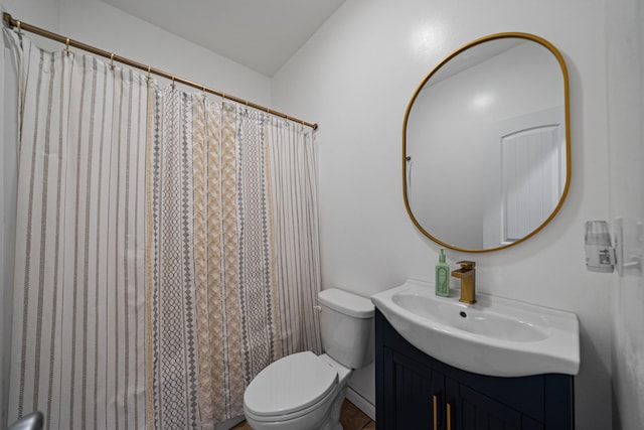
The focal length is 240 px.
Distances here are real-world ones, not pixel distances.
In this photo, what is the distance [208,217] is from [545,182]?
1.52 m

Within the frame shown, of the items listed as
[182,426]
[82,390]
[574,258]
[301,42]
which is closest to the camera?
[574,258]

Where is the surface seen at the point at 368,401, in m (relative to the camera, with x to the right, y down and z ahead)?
(0.28, 1.13, 1.47)

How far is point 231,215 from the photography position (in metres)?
1.42

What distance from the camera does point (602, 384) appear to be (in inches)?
29.6

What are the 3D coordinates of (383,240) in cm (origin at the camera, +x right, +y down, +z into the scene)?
(35, 14, 135)

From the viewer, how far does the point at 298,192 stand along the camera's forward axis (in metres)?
1.73

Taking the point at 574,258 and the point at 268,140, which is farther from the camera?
the point at 268,140

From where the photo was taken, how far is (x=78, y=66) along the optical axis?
1.01 m

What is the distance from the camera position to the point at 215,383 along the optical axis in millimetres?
1339

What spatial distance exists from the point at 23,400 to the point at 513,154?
6.82ft

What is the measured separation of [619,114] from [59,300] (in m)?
1.83

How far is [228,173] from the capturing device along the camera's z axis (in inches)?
55.8

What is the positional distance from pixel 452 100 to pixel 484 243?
0.65 metres

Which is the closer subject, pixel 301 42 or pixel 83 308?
pixel 83 308

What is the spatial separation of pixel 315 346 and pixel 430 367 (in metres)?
1.07

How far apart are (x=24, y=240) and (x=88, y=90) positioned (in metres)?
0.65

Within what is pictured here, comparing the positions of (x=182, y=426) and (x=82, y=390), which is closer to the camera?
(x=82, y=390)

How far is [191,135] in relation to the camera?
4.30 ft

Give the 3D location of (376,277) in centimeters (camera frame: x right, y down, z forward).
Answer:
(32, 36, 139)

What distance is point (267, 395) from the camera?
1.10 m

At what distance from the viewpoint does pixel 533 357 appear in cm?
60

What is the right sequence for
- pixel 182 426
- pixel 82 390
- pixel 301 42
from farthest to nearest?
pixel 301 42 → pixel 182 426 → pixel 82 390
